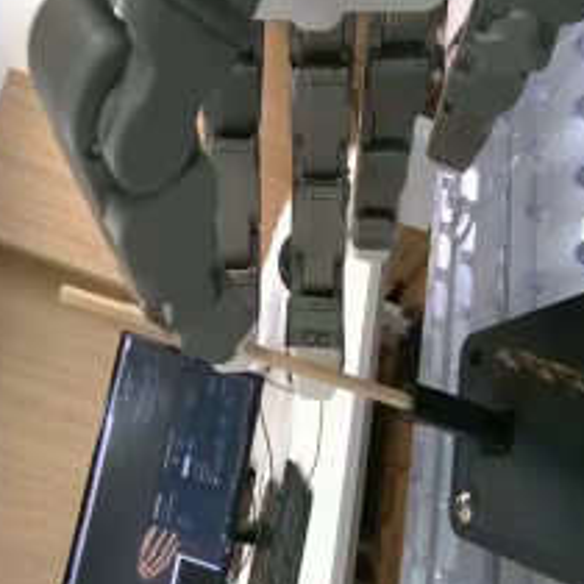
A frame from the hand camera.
estimated 3D distance, point (x=571, y=229) to the shiny screw @ (x=465, y=507):
10 cm
estimated depth of the black block @ (x=538, y=443):
14 cm
closest to lens, point (x=499, y=168) or the shiny screw @ (x=465, y=507):
the shiny screw @ (x=465, y=507)
the dark socket @ (x=460, y=415) camera range:
16 cm
closer to camera (point (x=70, y=577) vs point (x=31, y=474)):
point (x=70, y=577)
closer to viewer point (x=571, y=229) vs point (x=429, y=287):
point (x=571, y=229)
